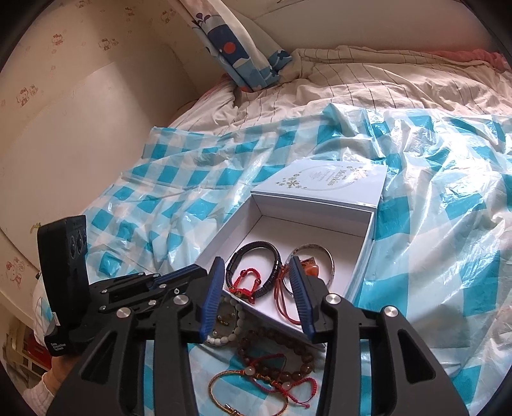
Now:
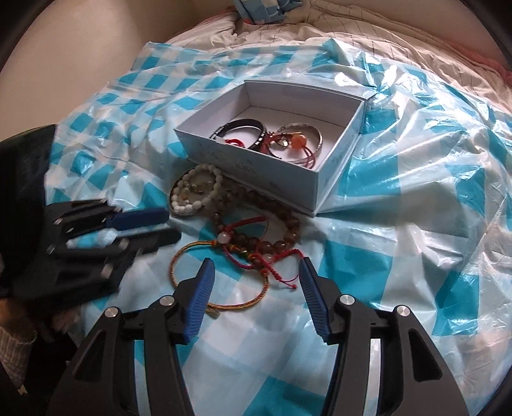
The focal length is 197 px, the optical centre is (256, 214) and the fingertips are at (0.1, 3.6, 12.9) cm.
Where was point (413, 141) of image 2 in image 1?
[427, 241]
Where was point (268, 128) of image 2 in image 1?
[280, 255]
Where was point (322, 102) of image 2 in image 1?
[333, 215]
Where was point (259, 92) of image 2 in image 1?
[267, 204]
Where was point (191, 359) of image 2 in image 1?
out of view
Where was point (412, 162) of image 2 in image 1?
[423, 276]
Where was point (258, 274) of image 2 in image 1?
[280, 395]
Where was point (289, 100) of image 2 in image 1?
[298, 213]
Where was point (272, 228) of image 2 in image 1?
[290, 360]
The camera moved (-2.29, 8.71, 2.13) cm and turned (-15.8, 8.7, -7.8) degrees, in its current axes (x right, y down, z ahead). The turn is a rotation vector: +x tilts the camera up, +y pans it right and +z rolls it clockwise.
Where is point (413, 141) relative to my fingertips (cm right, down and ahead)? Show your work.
Same point in image 1: (427, 241)
Lens distortion: too large to triangulate
Depth by eye ≈ 15.5 cm
Right of the camera ≈ 17.4 cm
Down from the camera ≈ -8.1 cm
From the fingertips = (right, down, depth) - fingertips = (17.4, -8.1, 15.5) - (0.1, 3.6, 12.9) = (17.3, -11.7, 2.6) cm
Between the fingers? no
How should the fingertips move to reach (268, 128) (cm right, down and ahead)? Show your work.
Same point in image 1: (280, 255)
Lens distortion: too large to triangulate
Depth by eye ≈ 23.8 cm
Right of the camera ≈ 1.4 cm
Down from the camera ≈ -11.1 cm
From the fingertips = (right, down, depth) - fingertips = (1.4, -11.1, 23.8) - (0.1, 3.6, 12.9) = (1.3, -14.7, 10.9) cm
Between the fingers? no
